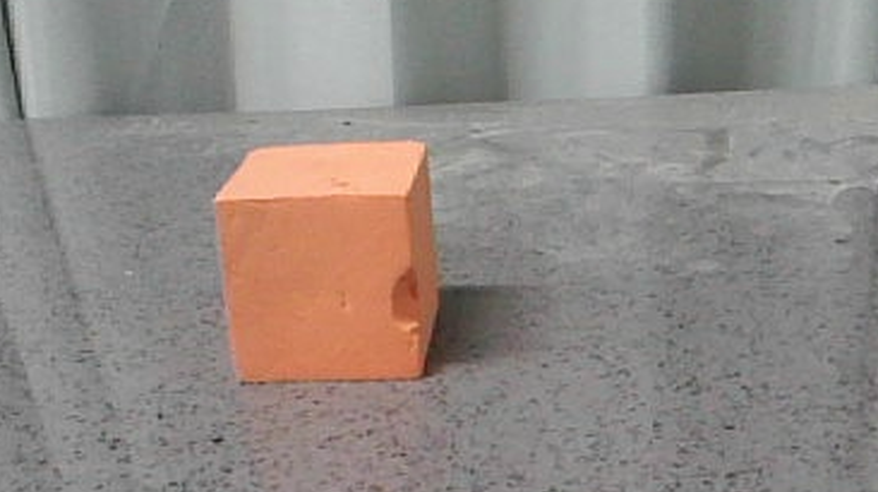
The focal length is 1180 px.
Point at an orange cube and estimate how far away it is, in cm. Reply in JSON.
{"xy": [327, 253], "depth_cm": 35.9}
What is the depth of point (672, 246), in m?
0.480
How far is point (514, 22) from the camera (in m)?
0.702
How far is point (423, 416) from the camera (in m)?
0.352
